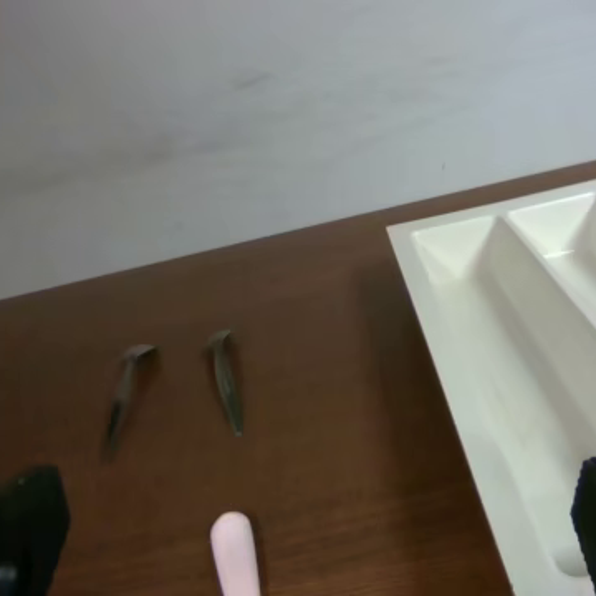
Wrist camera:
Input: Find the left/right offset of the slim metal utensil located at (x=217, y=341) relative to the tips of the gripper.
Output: left: 3.6 in
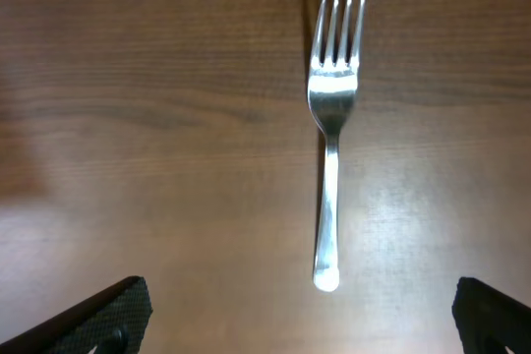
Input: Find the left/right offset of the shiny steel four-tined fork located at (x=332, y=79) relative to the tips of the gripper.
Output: right: 0.7 in
